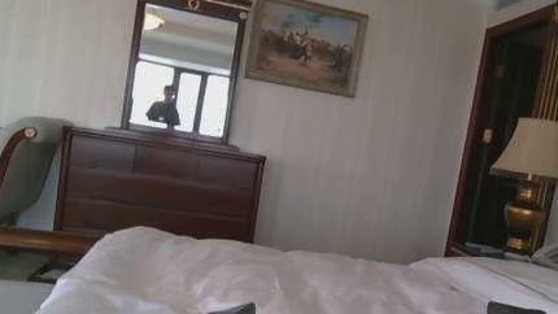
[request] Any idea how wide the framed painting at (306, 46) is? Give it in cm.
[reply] 78.6cm
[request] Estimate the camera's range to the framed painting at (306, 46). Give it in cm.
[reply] 359.8cm
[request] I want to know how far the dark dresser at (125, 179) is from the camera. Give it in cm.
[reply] 297.5cm
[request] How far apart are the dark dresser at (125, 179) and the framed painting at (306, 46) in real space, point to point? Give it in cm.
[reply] 152.8cm
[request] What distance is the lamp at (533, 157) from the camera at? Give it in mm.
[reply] 2605mm
